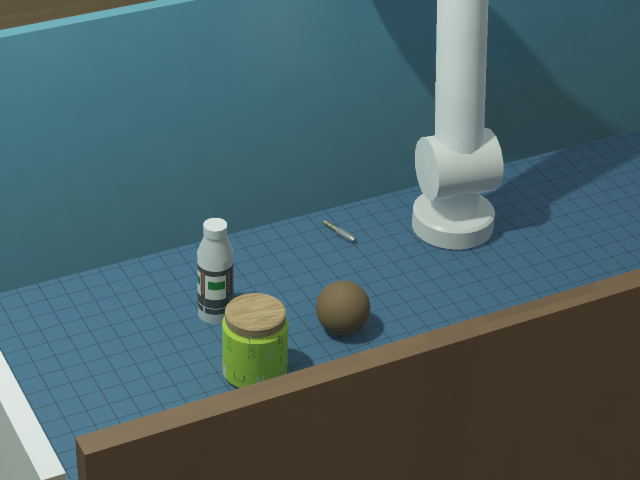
- For this image, determine the depth of the ball @ (x=343, y=307). (Unit: centimeters) Roughly is fine. Answer in a sentence.
- I'd say 201cm.
- What is the depth value of the jar @ (x=254, y=339) (centimeters)? Roughly is fine. Answer in a sentence.
- The depth is 191cm.
- open gripper how much for the bottle @ (x=214, y=271) (centimeters)? Roughly is fine. Tell me briefly.
- Roughly 5cm.
- What gripper opening do I need for the ball @ (x=343, y=307) (centimeters)? Roughly is fine. Tell me briefly.
- 7cm, roughly.
